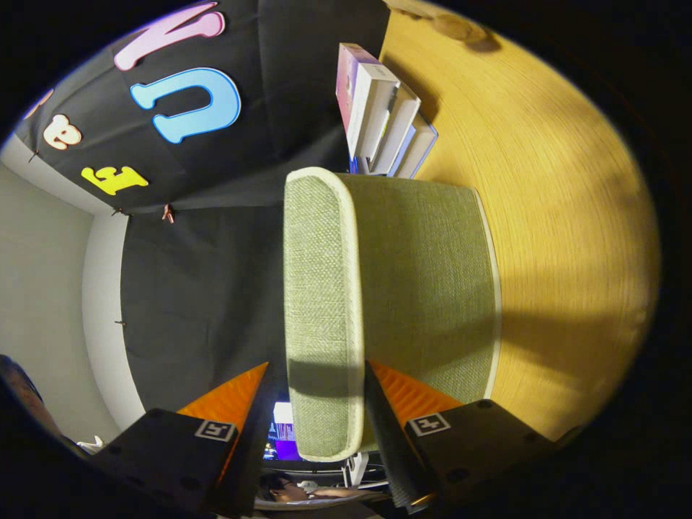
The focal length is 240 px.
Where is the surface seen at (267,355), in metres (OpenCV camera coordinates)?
(-0.357, 0.514, 0.981)

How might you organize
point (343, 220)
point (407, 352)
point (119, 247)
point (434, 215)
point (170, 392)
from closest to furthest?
point (343, 220) → point (407, 352) → point (434, 215) → point (170, 392) → point (119, 247)

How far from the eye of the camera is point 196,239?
1061 mm

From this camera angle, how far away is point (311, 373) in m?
0.127

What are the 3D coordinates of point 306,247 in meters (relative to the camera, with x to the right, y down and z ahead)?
(-0.024, -0.009, 0.145)

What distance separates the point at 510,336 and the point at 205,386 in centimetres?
135.4

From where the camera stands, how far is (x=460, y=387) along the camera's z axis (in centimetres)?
15.8

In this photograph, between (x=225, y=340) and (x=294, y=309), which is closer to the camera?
(x=294, y=309)

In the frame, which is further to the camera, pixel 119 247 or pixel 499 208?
pixel 119 247

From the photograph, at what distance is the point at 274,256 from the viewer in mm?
1039

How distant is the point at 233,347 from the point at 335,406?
108.7 centimetres

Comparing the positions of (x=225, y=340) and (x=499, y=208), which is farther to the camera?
(x=225, y=340)

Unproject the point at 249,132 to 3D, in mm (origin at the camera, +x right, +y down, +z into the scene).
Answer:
(-293, -470, 608)

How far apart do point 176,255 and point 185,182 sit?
1.577ft

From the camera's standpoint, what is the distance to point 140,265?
102.6 centimetres

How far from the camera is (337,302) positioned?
0.132 m

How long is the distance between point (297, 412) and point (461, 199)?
0.782 ft

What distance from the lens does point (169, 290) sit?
1.013 metres

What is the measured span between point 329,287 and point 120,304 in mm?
1651

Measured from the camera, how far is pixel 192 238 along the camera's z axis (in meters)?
1.063

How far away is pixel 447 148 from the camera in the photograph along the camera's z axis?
0.228 meters

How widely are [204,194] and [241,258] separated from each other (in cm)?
43.4

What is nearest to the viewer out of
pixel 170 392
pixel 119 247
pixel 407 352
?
pixel 407 352
